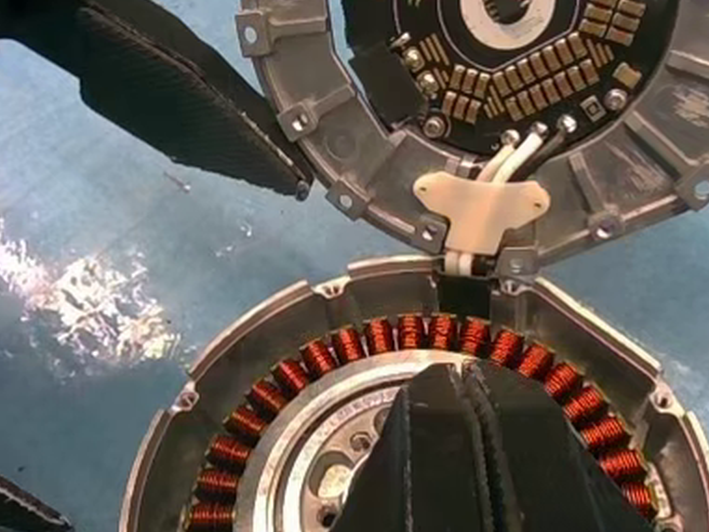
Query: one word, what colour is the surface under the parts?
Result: Blue
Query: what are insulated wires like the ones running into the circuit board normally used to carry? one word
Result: Electricity
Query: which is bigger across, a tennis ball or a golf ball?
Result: A tennis ball is bigger across than a golf ball.
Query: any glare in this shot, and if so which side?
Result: Yes, on the left
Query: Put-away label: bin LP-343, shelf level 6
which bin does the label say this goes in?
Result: Bin LP-343
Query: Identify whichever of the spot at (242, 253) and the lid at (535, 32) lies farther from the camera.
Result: The spot at (242, 253) is the more distant one.
